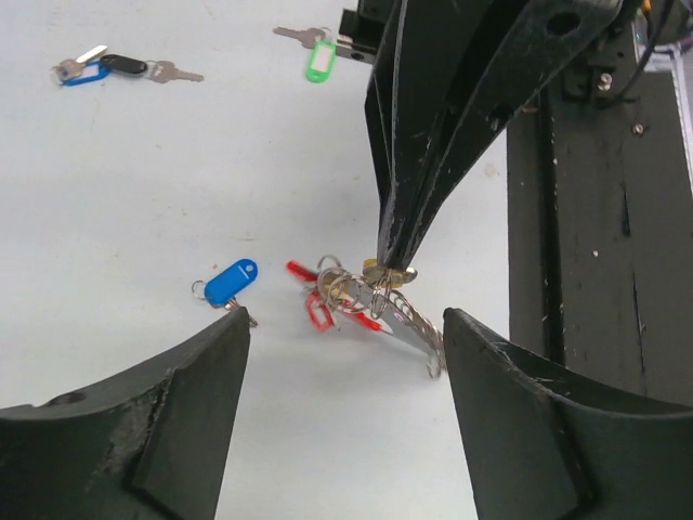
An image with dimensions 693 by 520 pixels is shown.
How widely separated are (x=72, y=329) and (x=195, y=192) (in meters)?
0.153

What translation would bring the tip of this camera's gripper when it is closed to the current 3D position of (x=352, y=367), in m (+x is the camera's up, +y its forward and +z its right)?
(-0.065, 0.185, 0.003)

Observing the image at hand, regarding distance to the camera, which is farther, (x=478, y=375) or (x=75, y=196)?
(x=75, y=196)

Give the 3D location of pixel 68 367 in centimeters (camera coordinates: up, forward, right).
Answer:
(-8.4, 33.8, -22.7)

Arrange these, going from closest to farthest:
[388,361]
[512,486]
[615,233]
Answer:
[512,486] < [388,361] < [615,233]

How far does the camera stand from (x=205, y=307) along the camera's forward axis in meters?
0.350

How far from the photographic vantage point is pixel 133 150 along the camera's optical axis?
39.3 centimetres

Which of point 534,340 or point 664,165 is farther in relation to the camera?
point 664,165

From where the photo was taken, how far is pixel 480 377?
0.107 meters

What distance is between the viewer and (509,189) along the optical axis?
384 mm

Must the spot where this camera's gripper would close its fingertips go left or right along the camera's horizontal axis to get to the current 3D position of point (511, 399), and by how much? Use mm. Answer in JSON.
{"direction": "right", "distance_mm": 35}

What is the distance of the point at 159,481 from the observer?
0.258ft

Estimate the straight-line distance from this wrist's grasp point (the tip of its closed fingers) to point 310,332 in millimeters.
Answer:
200

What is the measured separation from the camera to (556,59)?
116mm

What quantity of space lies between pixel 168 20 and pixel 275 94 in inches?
5.92

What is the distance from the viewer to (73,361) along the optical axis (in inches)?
13.35

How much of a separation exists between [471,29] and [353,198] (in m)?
0.265

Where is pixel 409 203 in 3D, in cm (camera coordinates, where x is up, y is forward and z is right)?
(2.3, 16.1, 2.3)

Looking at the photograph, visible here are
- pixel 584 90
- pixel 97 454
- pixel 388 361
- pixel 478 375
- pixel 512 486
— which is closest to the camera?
pixel 97 454

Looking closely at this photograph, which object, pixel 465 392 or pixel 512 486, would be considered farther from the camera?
pixel 465 392

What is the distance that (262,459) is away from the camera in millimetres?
316

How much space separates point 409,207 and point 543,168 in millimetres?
284

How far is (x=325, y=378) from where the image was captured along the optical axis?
1.091 ft

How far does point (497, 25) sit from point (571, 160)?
31.3 centimetres

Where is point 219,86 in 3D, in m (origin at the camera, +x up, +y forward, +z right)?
(0.173, 0.411, -0.128)

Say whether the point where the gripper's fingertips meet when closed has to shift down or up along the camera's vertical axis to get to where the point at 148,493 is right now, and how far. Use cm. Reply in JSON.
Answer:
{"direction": "down", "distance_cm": 2.3}

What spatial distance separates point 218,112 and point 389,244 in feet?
0.990
